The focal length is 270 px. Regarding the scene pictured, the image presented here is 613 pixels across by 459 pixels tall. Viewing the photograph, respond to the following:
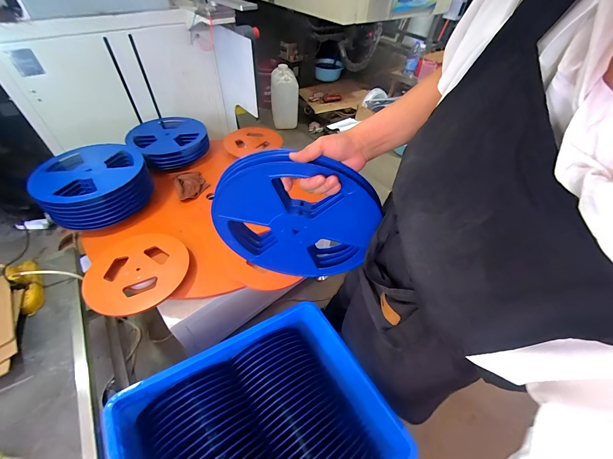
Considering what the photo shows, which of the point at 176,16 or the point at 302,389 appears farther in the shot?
the point at 176,16

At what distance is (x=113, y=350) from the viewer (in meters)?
1.069

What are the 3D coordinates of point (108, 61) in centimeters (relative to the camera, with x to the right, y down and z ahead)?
(-81.8, -69.3, 109.9)

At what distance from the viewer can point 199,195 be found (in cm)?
104.2

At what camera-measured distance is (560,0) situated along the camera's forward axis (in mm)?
171

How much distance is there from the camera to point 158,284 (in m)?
0.765

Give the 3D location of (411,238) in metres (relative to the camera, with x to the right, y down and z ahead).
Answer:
(0.112, 0.009, 0.282)

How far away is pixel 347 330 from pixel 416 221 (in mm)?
565

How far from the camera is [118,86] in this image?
45.46 inches

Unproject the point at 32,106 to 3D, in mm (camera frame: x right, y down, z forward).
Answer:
(-1049, -474, 1022)

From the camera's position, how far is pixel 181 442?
2.091 feet

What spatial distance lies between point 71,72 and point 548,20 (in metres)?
1.482

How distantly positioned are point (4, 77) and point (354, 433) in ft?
5.345

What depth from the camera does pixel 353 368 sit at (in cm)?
77.8

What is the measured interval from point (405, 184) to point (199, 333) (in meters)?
0.887

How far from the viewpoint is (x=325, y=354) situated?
33.98 inches

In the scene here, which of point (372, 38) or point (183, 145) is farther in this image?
point (372, 38)

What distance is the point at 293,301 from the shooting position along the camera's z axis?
1.302 metres

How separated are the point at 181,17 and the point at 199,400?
1421 mm

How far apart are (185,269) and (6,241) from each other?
1.462 m

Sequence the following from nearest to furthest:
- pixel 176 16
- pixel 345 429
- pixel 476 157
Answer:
pixel 476 157 → pixel 345 429 → pixel 176 16

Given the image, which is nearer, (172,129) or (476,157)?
(476,157)

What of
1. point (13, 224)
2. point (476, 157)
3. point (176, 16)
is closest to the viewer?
point (476, 157)
